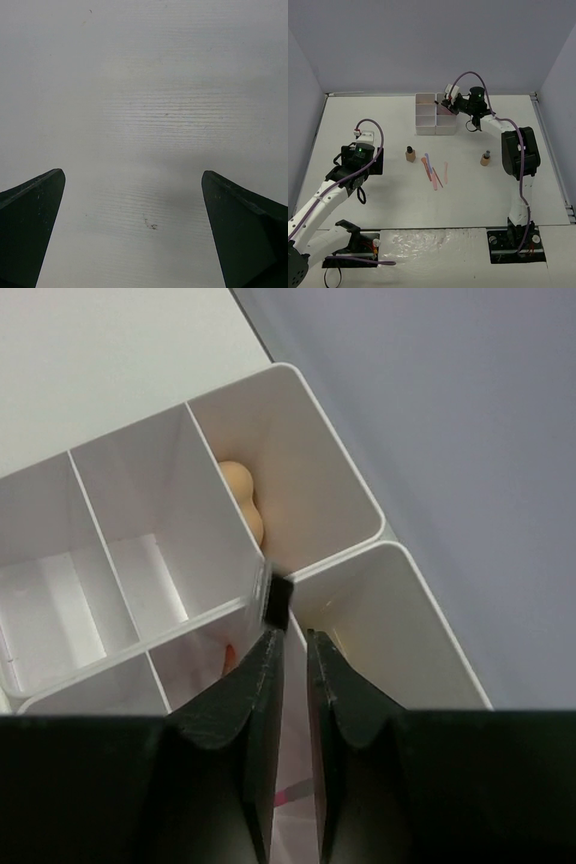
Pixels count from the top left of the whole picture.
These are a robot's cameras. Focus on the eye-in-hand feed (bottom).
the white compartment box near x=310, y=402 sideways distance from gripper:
0.3 inches to the right.
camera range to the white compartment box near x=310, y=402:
8.3 inches.
